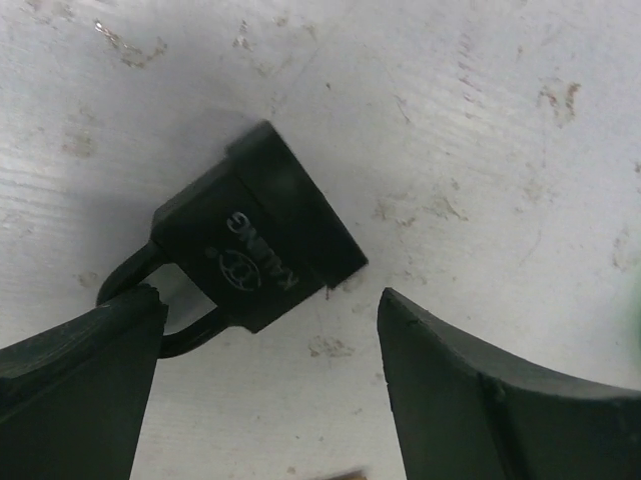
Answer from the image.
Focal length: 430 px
[INFO] pixel (135, 204) distance from viewpoint: 139mm
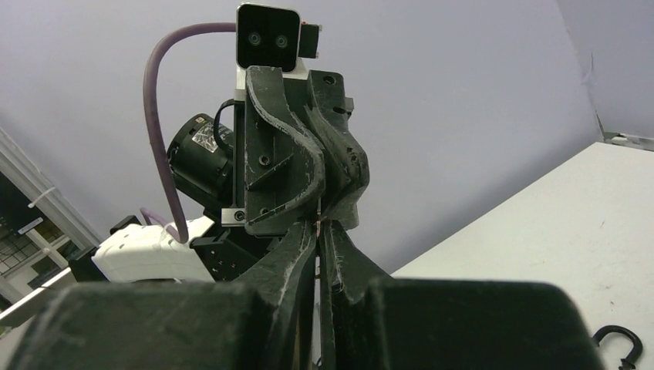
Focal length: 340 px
[INFO] pixel (440, 62) distance from viewpoint: 679mm
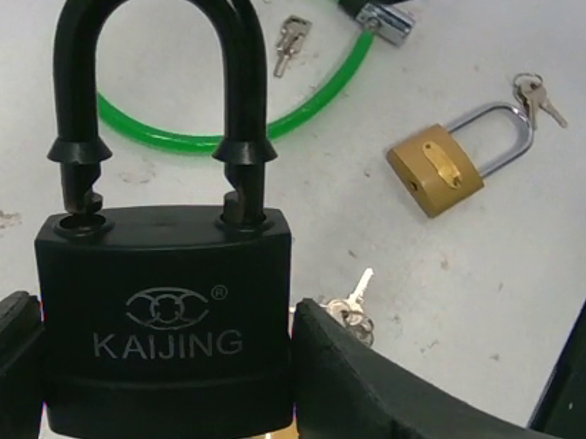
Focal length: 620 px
[INFO] pixel (120, 255) distance from viewpoint: 119mm
